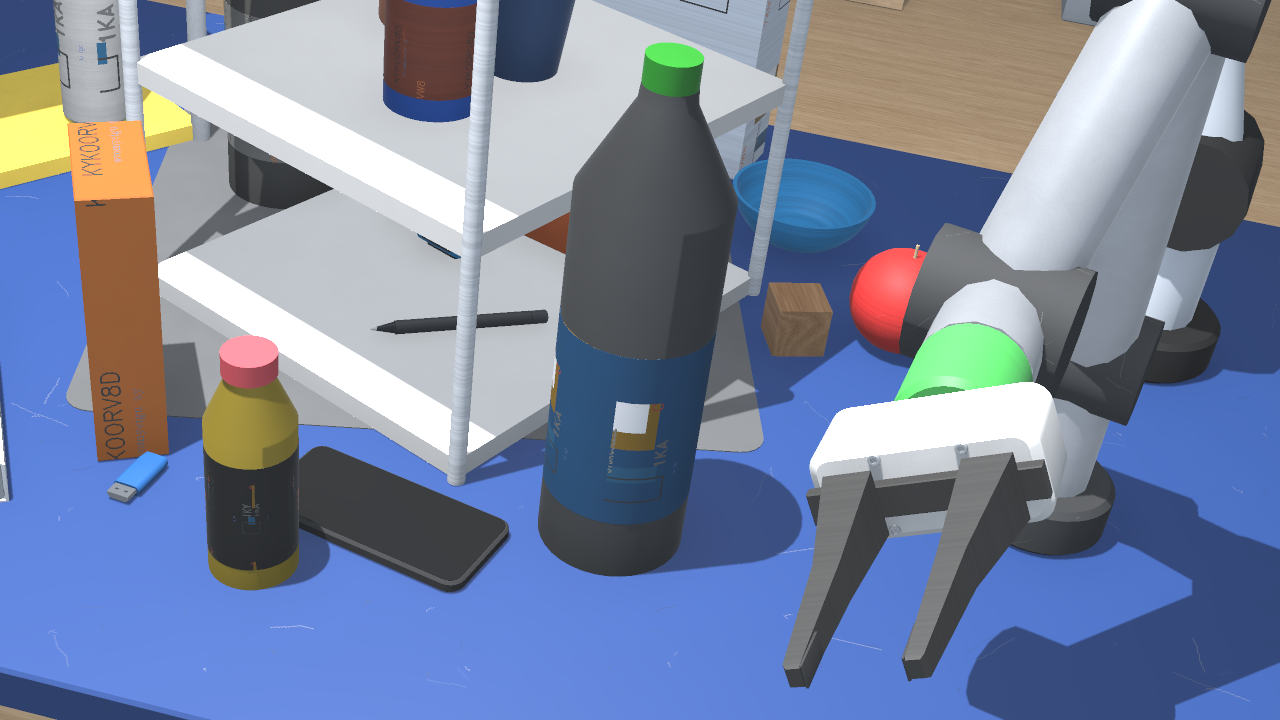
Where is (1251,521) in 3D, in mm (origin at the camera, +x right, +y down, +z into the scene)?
(402, 106, 1072)

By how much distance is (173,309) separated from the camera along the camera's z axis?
112.9 cm

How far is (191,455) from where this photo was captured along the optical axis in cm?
100.2

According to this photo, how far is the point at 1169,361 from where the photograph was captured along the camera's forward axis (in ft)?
3.879

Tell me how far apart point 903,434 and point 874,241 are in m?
0.725

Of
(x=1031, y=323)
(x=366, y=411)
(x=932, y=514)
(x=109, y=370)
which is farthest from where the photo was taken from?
(x=366, y=411)

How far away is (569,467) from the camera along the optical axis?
0.925m

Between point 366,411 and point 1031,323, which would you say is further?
point 366,411

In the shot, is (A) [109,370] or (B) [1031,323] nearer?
(B) [1031,323]

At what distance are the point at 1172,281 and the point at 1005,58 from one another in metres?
2.753

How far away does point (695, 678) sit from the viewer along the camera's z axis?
895mm

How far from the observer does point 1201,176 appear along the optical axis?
1.110m

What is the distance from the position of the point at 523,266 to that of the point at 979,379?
602 millimetres

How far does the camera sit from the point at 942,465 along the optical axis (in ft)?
1.998

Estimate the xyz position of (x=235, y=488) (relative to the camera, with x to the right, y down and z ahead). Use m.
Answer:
(-0.216, 0.069, 0.870)

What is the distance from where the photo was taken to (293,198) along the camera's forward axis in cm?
125.5

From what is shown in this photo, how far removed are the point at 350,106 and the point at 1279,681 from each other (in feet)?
2.166

